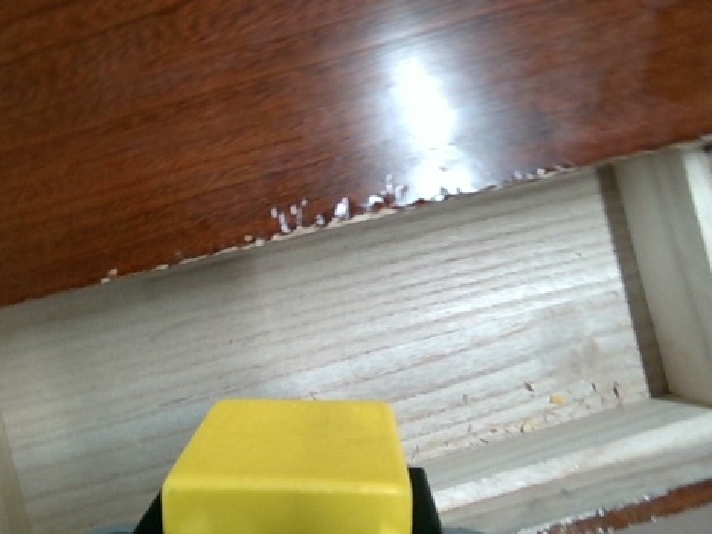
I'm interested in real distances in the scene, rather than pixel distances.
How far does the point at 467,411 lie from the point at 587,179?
0.123 m

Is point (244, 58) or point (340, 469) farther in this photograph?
point (244, 58)

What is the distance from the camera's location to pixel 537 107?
19.3cm

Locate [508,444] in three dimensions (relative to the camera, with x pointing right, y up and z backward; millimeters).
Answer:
(69, -80, -265)

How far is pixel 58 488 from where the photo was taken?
0.260 m

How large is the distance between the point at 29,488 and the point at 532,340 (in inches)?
9.47

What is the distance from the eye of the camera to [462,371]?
0.274 meters

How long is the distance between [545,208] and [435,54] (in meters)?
0.115

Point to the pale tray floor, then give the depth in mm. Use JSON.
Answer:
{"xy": [308, 328], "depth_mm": 270}

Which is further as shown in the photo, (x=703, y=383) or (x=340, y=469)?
(x=703, y=383)

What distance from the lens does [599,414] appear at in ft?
0.898

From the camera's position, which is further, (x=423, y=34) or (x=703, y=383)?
(x=703, y=383)

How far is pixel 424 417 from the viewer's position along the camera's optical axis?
27.2cm

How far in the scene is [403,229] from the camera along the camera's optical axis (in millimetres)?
274

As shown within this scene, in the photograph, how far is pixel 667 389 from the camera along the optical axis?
280 mm

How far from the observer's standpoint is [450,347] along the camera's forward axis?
0.274 metres

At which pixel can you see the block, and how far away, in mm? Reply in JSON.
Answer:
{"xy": [285, 504], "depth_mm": 110}

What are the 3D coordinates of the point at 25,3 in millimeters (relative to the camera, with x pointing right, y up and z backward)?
(-106, 85, -188)

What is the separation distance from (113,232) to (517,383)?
18.9cm
